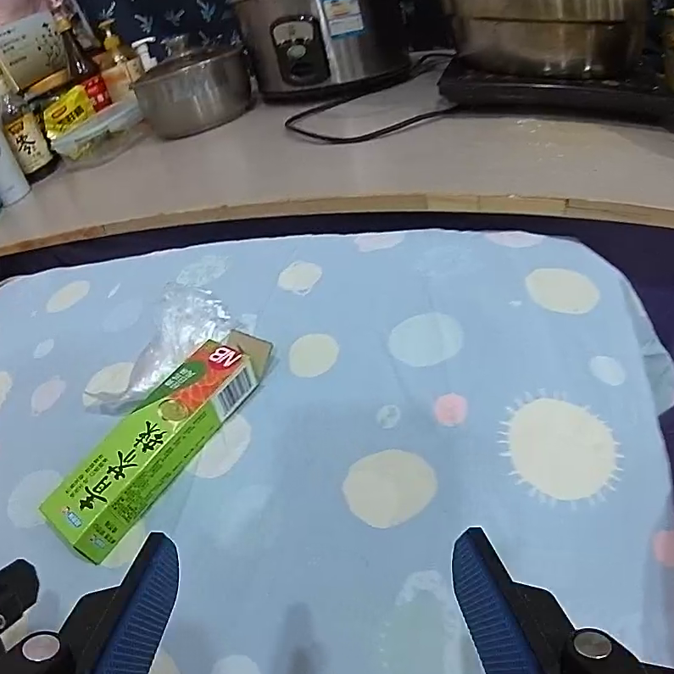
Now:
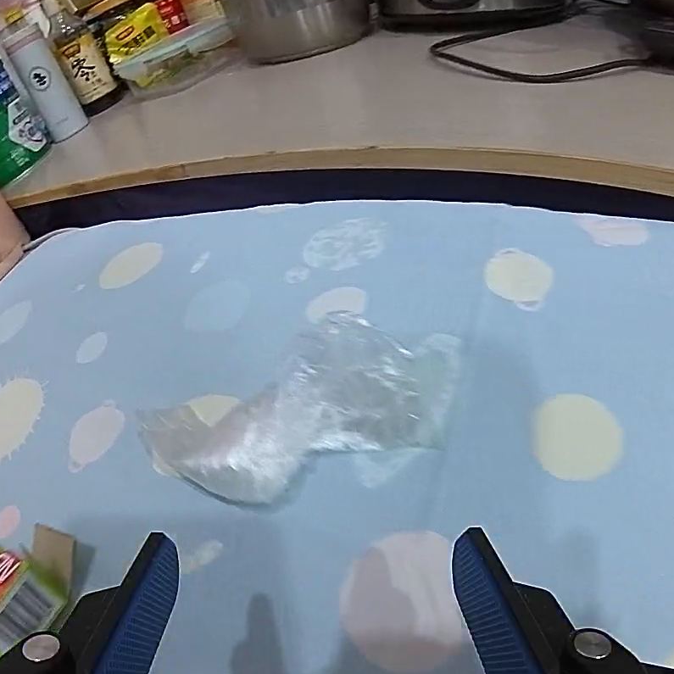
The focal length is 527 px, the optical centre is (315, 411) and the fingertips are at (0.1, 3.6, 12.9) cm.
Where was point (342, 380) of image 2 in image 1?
[191, 330]
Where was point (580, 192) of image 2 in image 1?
[364, 219]
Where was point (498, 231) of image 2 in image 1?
[296, 251]
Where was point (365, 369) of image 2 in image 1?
[206, 326]
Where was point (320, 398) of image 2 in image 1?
[177, 342]
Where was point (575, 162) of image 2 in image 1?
[356, 199]
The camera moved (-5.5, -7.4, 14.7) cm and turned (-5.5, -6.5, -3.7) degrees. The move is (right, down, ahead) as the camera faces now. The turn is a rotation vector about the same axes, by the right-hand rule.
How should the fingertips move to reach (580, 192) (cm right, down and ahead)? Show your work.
In image 1: (364, 219)
Lens distortion: too large to triangulate
Depth by eye ≈ 25.4 cm
Right of the camera ≈ 15.1 cm
Down from the camera ≈ -12.5 cm
From the fingertips = (right, down, depth) - fingertips = (15.1, -12.5, 25.4) - (0.1, 3.6, 12.9) = (15.0, -16.1, 12.5) cm
Between the fingers? no
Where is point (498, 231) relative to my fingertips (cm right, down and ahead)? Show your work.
In image 1: (296, 251)
Lens distortion: too large to triangulate
Depth by eye ≈ 25.2 cm
Right of the camera ≈ 9.5 cm
Down from the camera ≈ -9.4 cm
From the fingertips = (right, down, depth) - fingertips = (9.5, -9.4, 25.2) - (0.1, 3.6, 12.9) = (9.4, -13.0, 12.3) cm
Between the fingers? no
